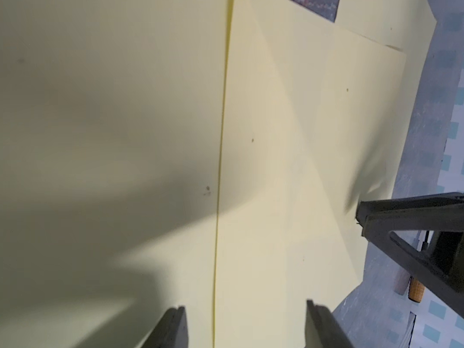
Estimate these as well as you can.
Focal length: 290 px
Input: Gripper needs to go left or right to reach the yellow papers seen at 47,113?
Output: left
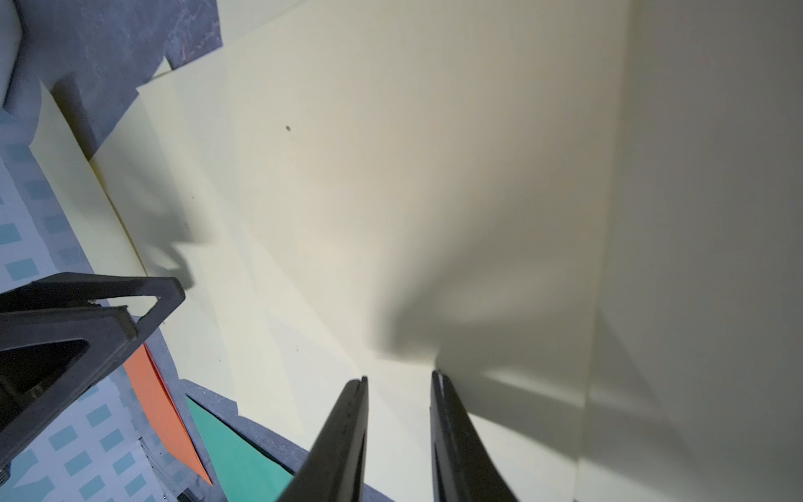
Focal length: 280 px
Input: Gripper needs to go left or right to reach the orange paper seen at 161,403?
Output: left
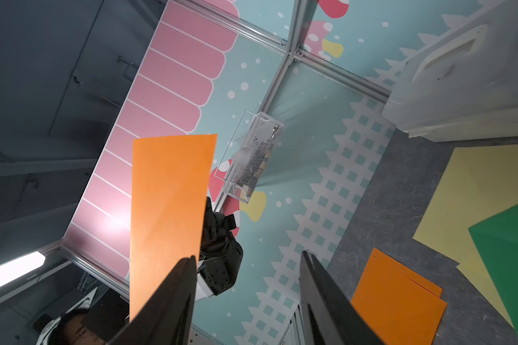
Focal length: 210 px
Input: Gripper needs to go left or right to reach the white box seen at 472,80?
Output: right
